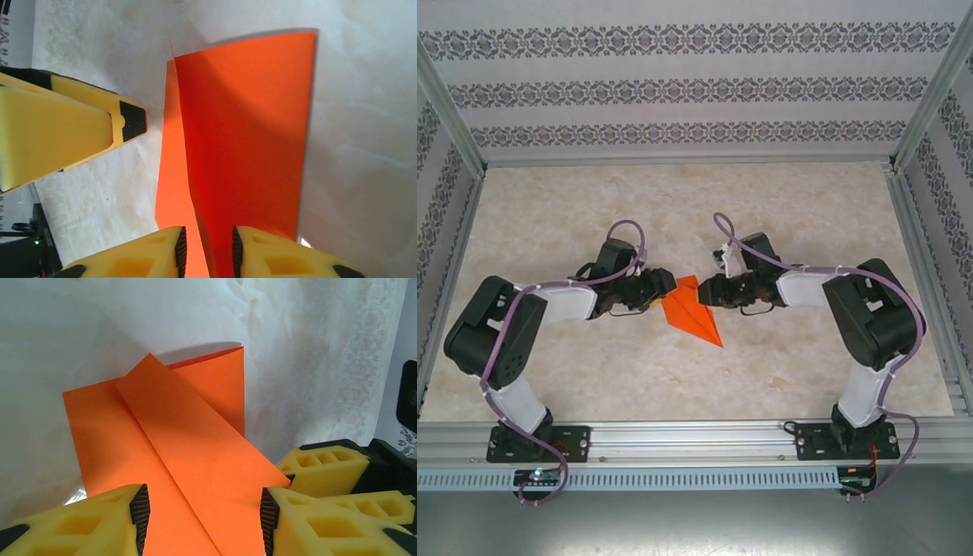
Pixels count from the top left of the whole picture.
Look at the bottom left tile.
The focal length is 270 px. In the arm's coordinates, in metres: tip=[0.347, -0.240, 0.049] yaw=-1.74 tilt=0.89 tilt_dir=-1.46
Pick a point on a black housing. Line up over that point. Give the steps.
Black housing: pixel (415, 398)
Spot straight below the gripper: (144, 468)
Error right in the image ≈ 0.127 m
Error up in the image ≈ 0.021 m
Image right, in the arm's axes = (cos(yaw), sin(yaw)) = (cos(-1.74), sin(-1.74)) = (-0.168, -0.986)
Image up, in the arm's axes = (-sin(yaw), cos(yaw)) = (0.986, -0.168)
Move = error right × image right + error up × image up = 0.127 × (-0.168, -0.986) + 0.021 × (0.986, -0.168) = (-0.001, -0.129) m
New position = tip + move = (0.347, -0.240) + (-0.001, -0.129) = (0.346, -0.369) m
Length of the move = √((-0.001)² + (-0.129)²) = 0.129 m
Lined up before the move (within 0.02 m)? 0.129 ≥ 0.02, so no
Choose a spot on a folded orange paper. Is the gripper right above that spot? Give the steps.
Folded orange paper: pixel (188, 440)
Spot straight below the gripper: (144, 468)
Error right in the image ≈ 0.013 m
Error up in the image ≈ 0.012 m
Image right, in the arm's axes = (cos(yaw), sin(yaw)) = (cos(-1.74), sin(-1.74)) = (-0.168, -0.986)
Image up, in the arm's axes = (-sin(yaw), cos(yaw)) = (0.986, -0.168)
Move = error right × image right + error up × image up = 0.013 × (-0.168, -0.986) + 0.012 × (0.986, -0.168) = (0.010, -0.015) m
New position = tip + move = (0.347, -0.240) + (0.010, -0.015) = (0.357, -0.255) m
Length of the move = √(0.010² + (-0.015)²) = 0.018 m
Lined up (within 0.02 m)? 0.018 < 0.02, so yes
